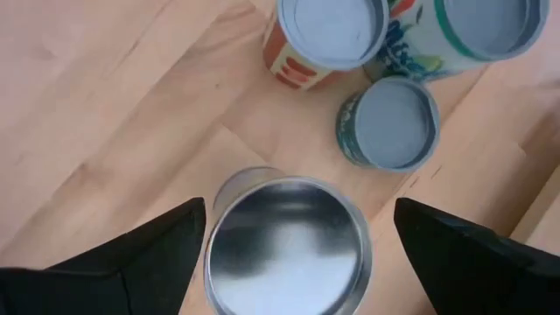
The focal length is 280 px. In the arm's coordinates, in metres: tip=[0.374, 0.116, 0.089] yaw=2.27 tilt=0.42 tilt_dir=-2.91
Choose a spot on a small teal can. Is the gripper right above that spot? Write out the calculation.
Small teal can: at (388, 117)
Where the gripper would land: (266, 186)
Gap right in the image ≈ 0.078 m
Gap up in the image ≈ 0.047 m
Image right, in the arm's axes = (cos(yaw), sin(yaw)) = (cos(2.27), sin(2.27)) = (-0.644, 0.765)
Image up, in the arm's axes = (-sin(yaw), cos(yaw)) = (-0.765, -0.644)
Move = gap right × image right + gap up × image up = 0.078 × (-0.644, 0.765) + 0.047 × (-0.765, -0.644) = (-0.086, 0.029) m
New position = tip + move = (0.374, 0.116) + (-0.086, 0.029) = (0.288, 0.145) m
Distance to move = √((-0.086)² + 0.029²) = 0.091 m
Lined up (within 0.02 m)? 0.091 ≥ 0.02, so no
